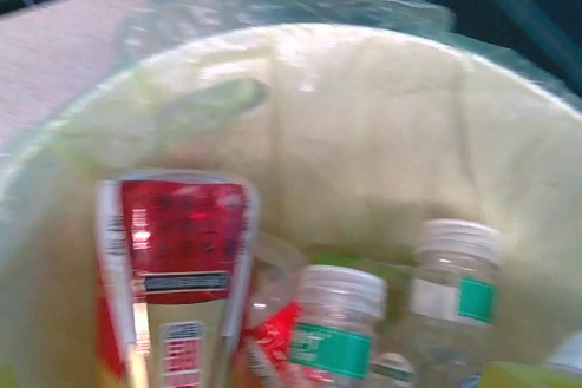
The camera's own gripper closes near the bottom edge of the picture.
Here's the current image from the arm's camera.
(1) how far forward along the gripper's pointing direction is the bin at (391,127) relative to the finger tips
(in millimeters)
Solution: 162 millimeters
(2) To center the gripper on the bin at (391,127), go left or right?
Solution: right
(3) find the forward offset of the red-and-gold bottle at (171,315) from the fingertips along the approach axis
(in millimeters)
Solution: 76 millimeters
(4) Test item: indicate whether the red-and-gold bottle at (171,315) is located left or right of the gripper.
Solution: left
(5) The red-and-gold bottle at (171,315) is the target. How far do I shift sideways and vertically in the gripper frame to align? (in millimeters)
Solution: left: 28 millimeters and down: 42 millimeters
